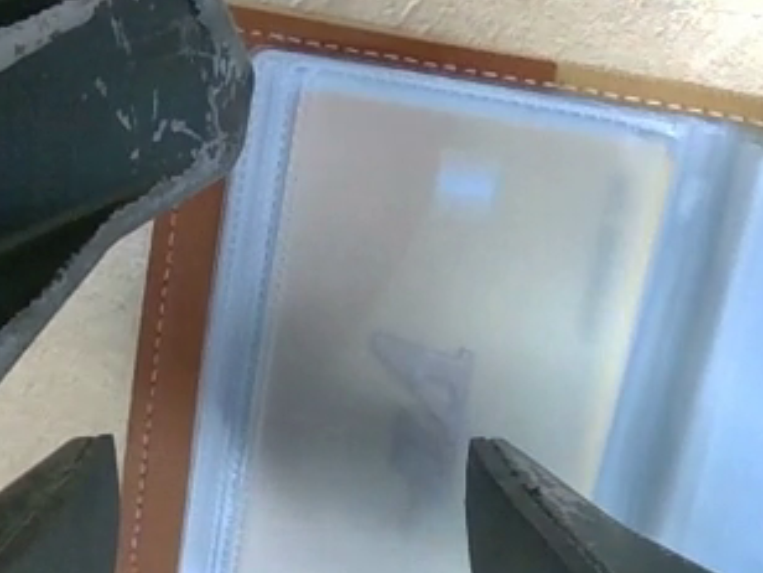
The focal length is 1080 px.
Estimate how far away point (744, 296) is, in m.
0.15
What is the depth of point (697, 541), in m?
0.16
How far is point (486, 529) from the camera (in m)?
0.13
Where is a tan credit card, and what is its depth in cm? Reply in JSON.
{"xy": [452, 333], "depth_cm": 16.7}
